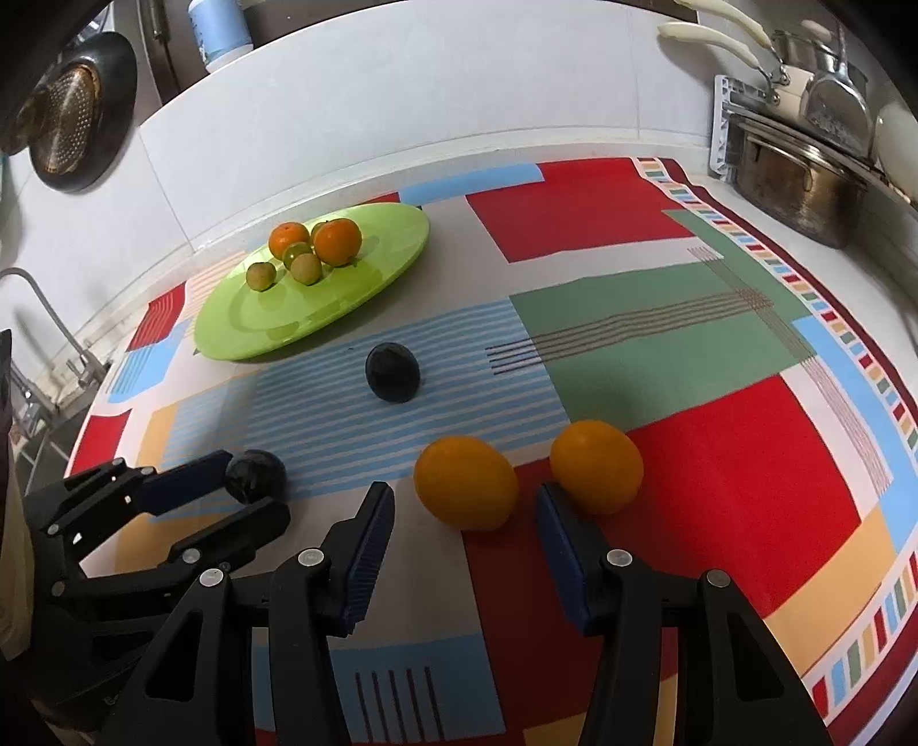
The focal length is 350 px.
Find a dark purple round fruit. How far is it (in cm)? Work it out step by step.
Location: (393, 374)
Endpoints: (392, 342), (392, 402)
Size in the image = 402 - 342 = 60 px
Real size ≈ 2.8 cm
Depth = focal length × real size / size in the image = 350 × 2.8 / 60 = 16.3 cm
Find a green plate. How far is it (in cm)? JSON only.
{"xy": [240, 322], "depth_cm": 23.9}
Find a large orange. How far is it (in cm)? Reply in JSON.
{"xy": [594, 459], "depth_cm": 10.6}
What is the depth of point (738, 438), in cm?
12.4
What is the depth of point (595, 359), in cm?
16.5
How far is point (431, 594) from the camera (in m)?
0.110
